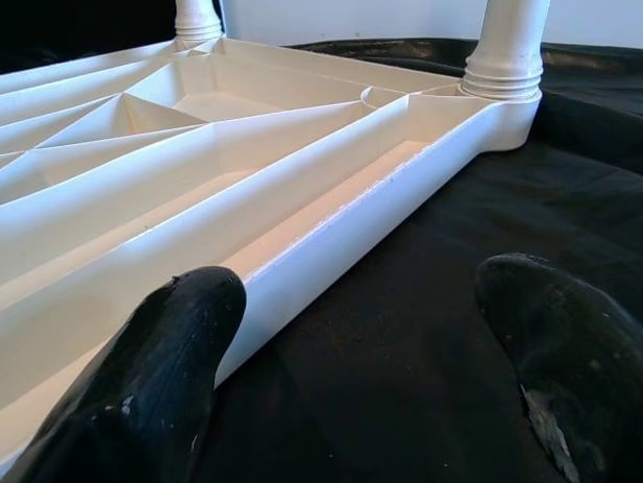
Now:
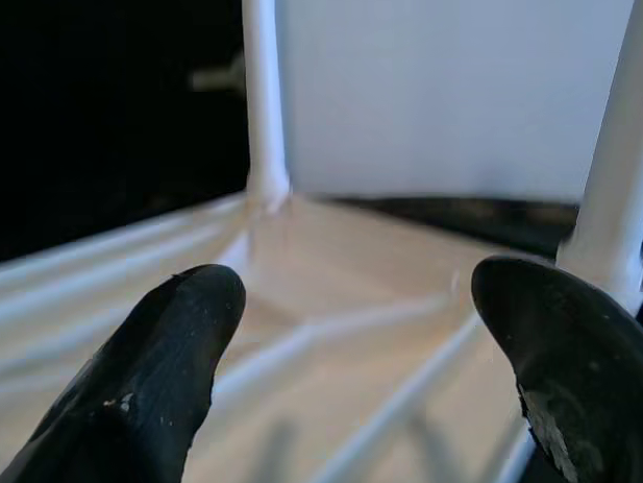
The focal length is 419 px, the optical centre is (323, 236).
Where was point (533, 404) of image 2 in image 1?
on the gripper
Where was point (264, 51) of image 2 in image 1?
out of view
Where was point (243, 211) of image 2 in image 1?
[168, 50]
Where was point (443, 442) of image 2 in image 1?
hidden
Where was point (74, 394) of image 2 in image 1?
on the gripper
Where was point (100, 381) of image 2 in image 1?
on the gripper
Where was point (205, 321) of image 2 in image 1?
on the gripper
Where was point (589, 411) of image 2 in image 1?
on the gripper
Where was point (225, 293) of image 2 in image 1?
on the gripper
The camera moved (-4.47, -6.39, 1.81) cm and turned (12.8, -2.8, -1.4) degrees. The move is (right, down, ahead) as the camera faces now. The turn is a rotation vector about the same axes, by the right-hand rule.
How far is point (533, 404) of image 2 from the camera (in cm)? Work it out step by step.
Match in image 1: it moves with the camera, so can't triangulate
Depth ~ 7.8 cm
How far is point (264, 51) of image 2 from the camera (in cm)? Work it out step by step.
Match in image 1: out of view, so can't triangulate
Depth ~ 42.3 cm
